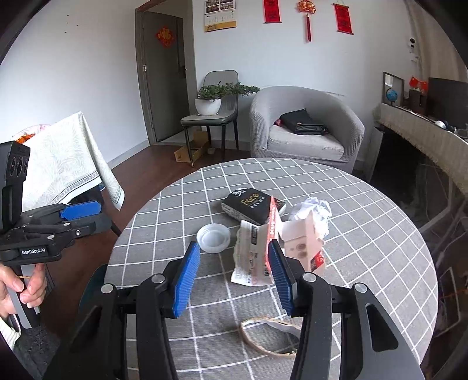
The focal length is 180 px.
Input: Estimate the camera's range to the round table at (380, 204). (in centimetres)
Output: 24.8 cm.
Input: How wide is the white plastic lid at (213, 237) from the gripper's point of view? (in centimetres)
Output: 4.2 cm.
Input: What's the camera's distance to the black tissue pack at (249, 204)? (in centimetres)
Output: 23.1 cm.
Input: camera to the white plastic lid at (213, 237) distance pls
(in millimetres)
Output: 217 mm.
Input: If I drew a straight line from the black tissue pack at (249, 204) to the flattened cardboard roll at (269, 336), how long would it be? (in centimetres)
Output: 15.8 cm.
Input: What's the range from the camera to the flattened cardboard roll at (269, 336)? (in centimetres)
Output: 12.0 cm.
